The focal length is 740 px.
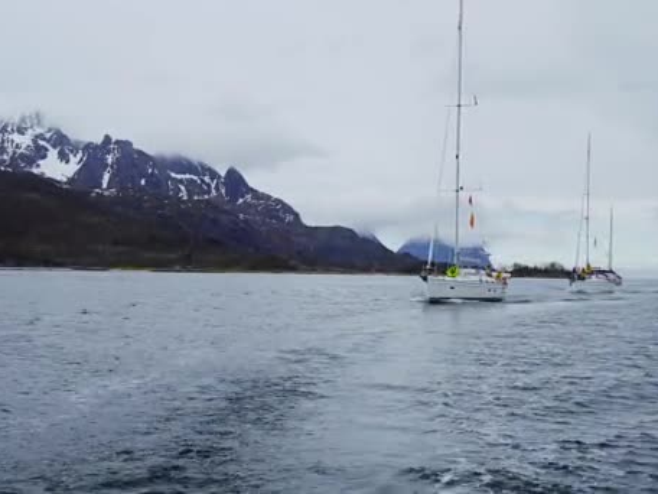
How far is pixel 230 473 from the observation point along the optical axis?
16.6 meters

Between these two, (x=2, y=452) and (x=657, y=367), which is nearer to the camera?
(x=2, y=452)

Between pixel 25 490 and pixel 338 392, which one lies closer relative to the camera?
pixel 25 490

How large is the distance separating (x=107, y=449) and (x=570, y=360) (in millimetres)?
25927

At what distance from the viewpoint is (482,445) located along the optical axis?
768 inches

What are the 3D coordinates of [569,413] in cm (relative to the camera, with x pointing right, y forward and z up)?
(773, 2372, -537)

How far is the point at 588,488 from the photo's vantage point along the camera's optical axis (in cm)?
1587

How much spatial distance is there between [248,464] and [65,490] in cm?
416

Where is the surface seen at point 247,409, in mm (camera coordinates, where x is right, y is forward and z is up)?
(-2629, 23949, -5245)

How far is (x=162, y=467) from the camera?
1701 centimetres

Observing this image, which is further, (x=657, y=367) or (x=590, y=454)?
(x=657, y=367)

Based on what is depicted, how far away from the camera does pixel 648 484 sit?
16.3 m

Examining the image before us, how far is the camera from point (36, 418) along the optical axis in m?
22.3

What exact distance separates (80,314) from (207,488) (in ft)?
179

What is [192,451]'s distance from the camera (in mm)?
18523

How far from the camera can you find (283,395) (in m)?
26.6

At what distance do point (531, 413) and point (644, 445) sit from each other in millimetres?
4484

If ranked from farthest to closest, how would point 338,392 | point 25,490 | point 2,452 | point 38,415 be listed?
point 338,392
point 38,415
point 2,452
point 25,490

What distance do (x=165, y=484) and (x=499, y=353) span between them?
27521 mm

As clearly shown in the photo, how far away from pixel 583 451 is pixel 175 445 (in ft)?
34.5

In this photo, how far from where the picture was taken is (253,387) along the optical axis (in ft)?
91.8

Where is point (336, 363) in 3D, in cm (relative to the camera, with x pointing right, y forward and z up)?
(38, 3562, -560)

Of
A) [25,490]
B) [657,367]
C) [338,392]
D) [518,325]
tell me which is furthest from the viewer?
[518,325]
